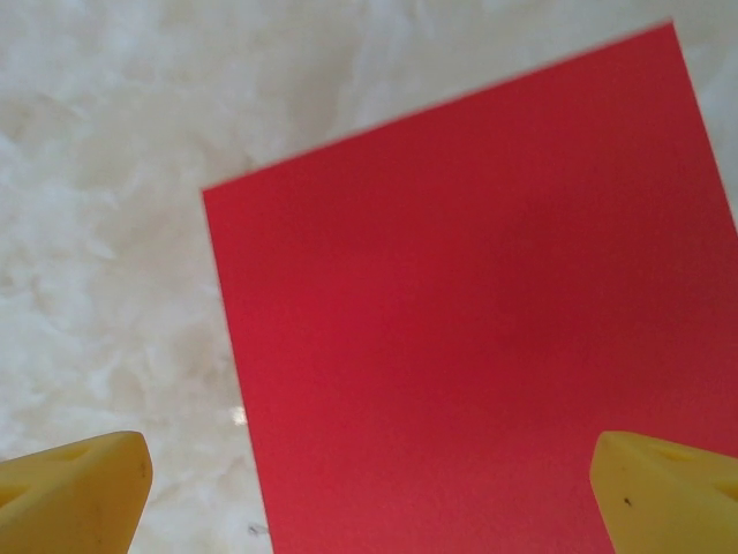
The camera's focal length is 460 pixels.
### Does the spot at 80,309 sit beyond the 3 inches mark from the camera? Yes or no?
Yes.

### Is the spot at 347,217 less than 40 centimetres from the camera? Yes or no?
Yes.

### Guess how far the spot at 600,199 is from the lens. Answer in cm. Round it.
Approximately 15 centimetres.

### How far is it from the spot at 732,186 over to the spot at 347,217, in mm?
Approximately 128 millimetres.

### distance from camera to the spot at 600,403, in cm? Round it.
Approximately 15 centimetres.

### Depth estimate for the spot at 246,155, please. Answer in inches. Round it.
Approximately 7 inches.

